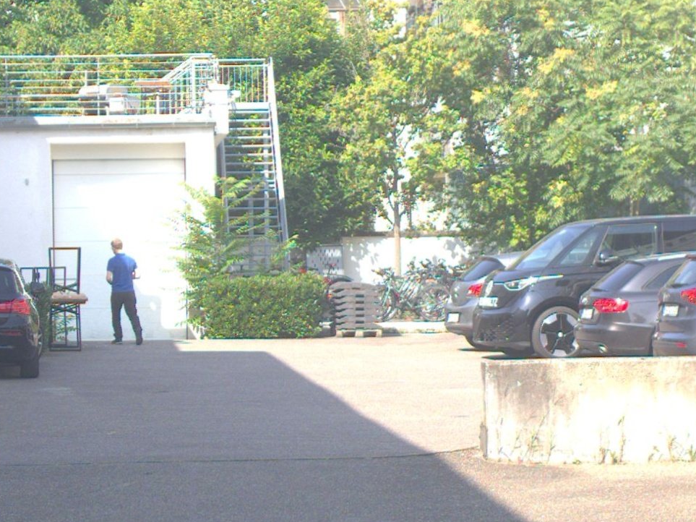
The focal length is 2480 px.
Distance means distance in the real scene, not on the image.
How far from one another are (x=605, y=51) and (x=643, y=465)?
36334 millimetres

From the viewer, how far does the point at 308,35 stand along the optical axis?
185 ft

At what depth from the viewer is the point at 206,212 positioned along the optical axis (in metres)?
45.4

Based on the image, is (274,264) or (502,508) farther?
(274,264)

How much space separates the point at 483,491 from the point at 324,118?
41.4m

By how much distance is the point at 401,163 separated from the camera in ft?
168

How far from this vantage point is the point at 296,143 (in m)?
52.1

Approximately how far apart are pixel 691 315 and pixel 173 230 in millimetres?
19805

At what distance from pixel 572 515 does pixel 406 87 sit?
124 ft

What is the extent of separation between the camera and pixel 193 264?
45477mm

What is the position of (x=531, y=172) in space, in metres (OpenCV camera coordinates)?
(3.83, -1.83, 52.04)

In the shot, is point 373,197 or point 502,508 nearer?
point 502,508

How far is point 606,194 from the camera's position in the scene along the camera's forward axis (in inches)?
2026

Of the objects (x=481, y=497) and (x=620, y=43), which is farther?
(x=620, y=43)

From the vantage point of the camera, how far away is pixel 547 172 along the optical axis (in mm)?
51989

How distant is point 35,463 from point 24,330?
11.6 metres

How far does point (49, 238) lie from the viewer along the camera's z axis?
146 ft

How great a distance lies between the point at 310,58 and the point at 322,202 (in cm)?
348

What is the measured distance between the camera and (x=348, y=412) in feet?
76.0

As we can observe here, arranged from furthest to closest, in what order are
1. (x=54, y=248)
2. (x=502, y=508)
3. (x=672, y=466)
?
1. (x=54, y=248)
2. (x=672, y=466)
3. (x=502, y=508)

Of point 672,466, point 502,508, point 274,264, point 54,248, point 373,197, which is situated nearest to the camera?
point 502,508

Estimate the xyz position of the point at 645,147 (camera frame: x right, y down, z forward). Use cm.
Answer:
(587, -224, 4953)

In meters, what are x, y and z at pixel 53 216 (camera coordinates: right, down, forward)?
(-5.31, -0.80, 44.58)
